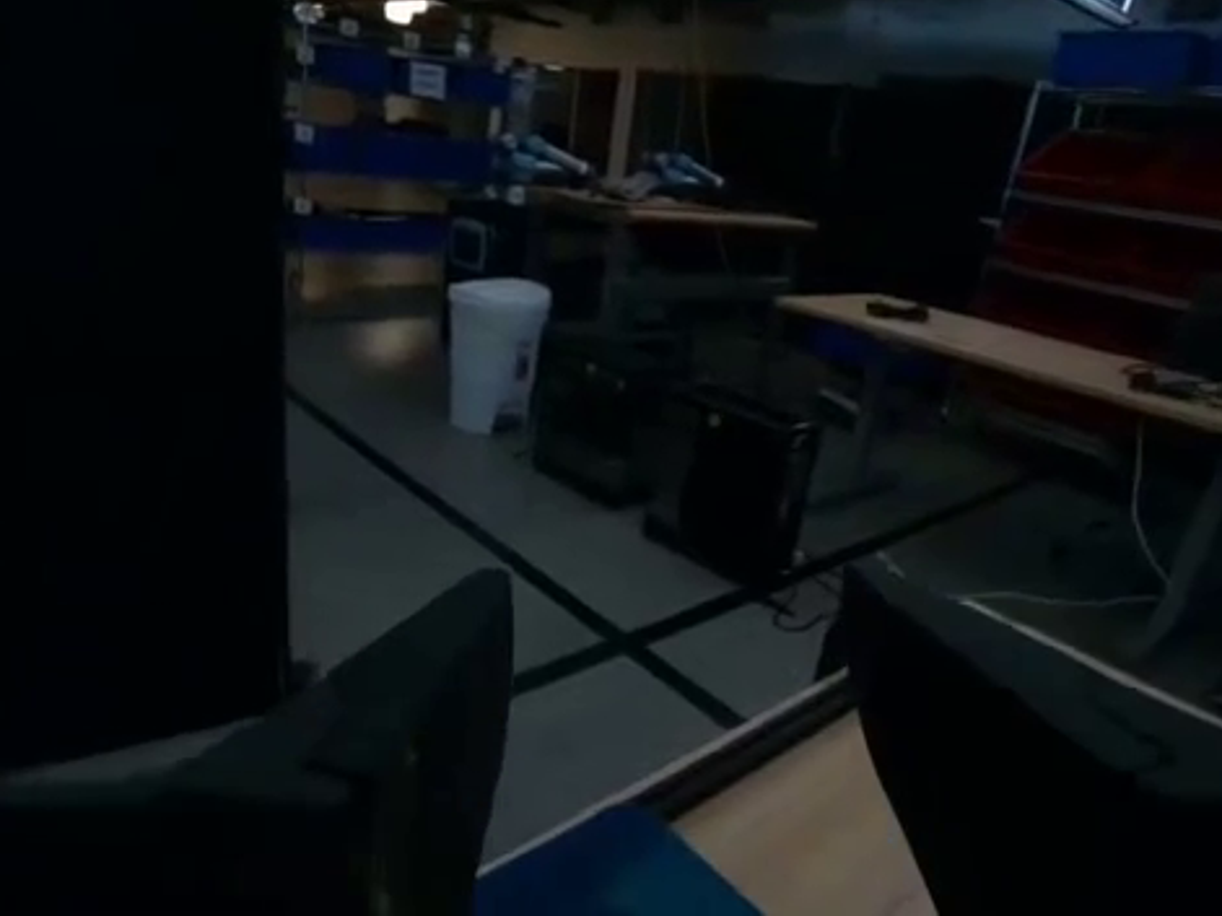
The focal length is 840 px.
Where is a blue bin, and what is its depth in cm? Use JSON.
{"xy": [1153, 60], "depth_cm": 311.3}
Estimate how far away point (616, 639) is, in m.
2.307
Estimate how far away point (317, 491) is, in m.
2.957
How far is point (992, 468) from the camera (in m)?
3.773
